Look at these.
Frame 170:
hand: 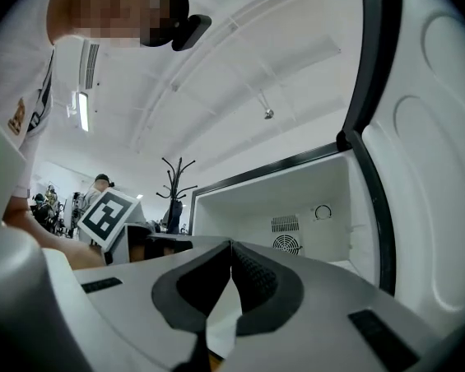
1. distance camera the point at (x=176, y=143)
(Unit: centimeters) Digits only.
393
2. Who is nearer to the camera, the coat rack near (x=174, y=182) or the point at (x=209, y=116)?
coat rack near (x=174, y=182)
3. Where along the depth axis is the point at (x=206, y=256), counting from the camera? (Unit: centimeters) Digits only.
8
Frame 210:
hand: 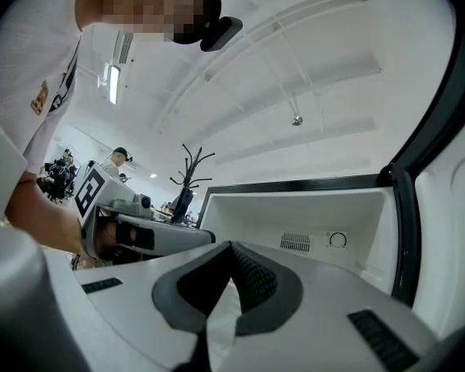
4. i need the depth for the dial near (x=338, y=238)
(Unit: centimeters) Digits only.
29
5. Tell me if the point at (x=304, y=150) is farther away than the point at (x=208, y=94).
yes
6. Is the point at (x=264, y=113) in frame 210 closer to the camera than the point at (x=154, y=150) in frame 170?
yes
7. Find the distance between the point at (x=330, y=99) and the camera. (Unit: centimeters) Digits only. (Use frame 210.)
204
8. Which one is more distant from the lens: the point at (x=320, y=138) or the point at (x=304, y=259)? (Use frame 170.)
point at (x=320, y=138)
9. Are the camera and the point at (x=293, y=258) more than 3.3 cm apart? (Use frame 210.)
yes
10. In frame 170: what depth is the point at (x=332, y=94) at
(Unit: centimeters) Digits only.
224
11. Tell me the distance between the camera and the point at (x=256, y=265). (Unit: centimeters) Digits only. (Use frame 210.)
7
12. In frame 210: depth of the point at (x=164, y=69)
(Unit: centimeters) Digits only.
195
